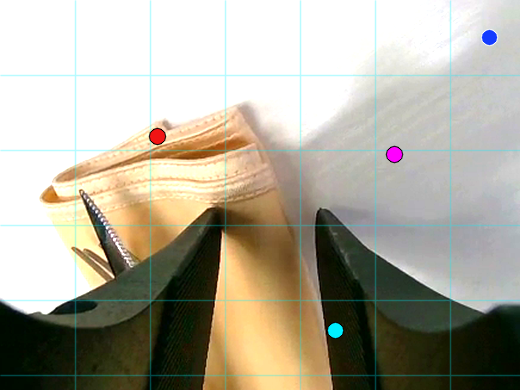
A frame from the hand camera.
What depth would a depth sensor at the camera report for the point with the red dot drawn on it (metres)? 0.161 m
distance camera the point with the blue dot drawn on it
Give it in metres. 0.111 m
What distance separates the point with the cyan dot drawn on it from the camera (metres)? 0.105 m
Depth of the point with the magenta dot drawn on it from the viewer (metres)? 0.132 m
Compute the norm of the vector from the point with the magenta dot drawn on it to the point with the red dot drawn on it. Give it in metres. 0.079 m
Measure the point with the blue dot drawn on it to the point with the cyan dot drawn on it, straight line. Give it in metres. 0.080 m
